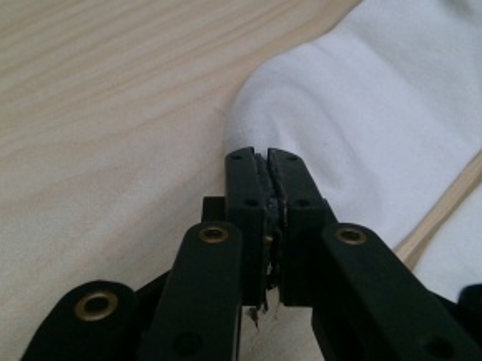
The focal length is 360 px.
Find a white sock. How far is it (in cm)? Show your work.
Location: (384, 100)
Edges: (341, 23), (475, 152)
Span in pixels = √((475 - 341)² + (152 - 23)²) = 186 px
True span ≈ 8.0 cm
Distance from the camera = focal length × true span / span in pixels = 360 × 8.0 / 186 = 15.5 cm
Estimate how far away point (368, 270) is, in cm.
6.1
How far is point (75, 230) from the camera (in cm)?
11.3
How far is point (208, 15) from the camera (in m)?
0.164
